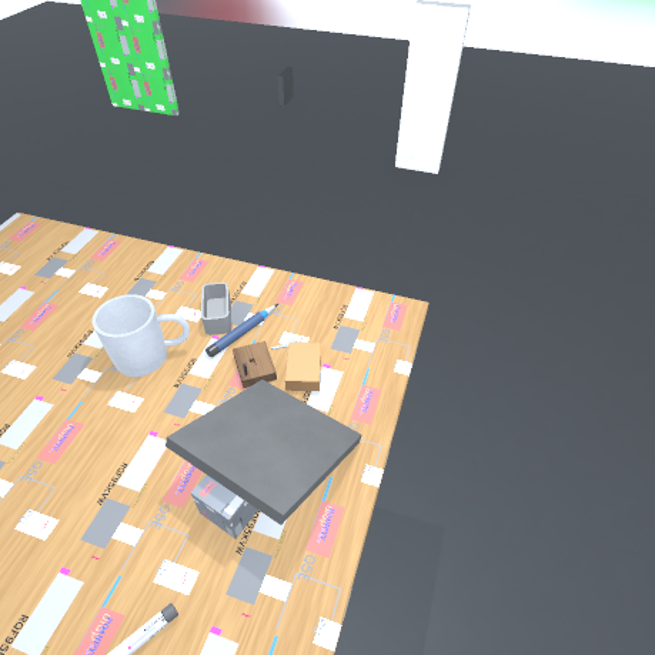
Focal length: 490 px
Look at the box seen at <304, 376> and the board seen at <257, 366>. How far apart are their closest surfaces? 1.4 cm
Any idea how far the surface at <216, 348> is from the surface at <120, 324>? 14.5 cm
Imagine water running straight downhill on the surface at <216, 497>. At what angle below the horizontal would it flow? 0°
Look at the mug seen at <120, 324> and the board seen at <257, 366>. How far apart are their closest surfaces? 6.6 cm
